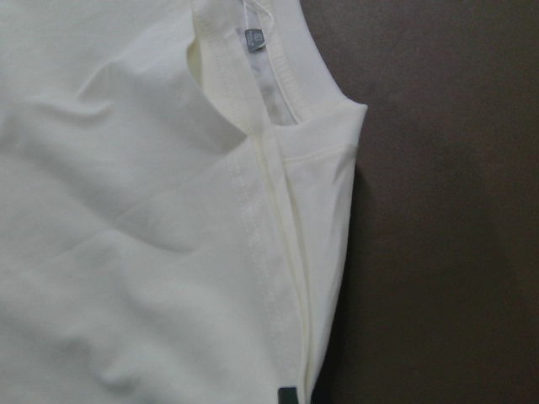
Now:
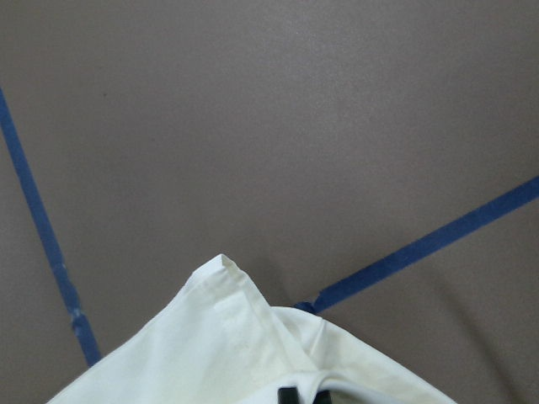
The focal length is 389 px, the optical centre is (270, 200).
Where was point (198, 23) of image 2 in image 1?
out of view
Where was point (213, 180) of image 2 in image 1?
out of view
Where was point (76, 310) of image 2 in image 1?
out of view
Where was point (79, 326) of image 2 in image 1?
out of view
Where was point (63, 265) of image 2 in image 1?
out of view
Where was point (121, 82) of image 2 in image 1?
out of view
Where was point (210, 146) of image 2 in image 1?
out of view
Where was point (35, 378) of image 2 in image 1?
out of view
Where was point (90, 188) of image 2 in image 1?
out of view
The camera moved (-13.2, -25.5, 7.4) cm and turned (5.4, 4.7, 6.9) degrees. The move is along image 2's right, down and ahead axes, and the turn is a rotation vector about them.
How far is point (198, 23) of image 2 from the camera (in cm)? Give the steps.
Same point in image 1: out of view, so can't triangulate
Depth by eye ≈ 26.5 cm
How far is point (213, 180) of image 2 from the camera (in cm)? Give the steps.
Same point in image 1: out of view, so can't triangulate
Depth by eye ≈ 24.1 cm
